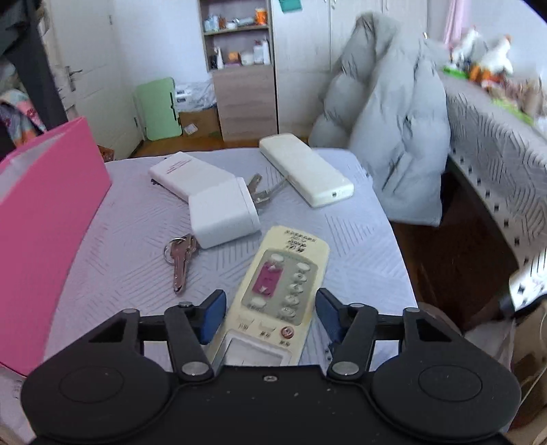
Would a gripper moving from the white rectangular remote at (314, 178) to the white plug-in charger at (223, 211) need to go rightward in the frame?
no

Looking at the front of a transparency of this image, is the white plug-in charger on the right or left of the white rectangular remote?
left

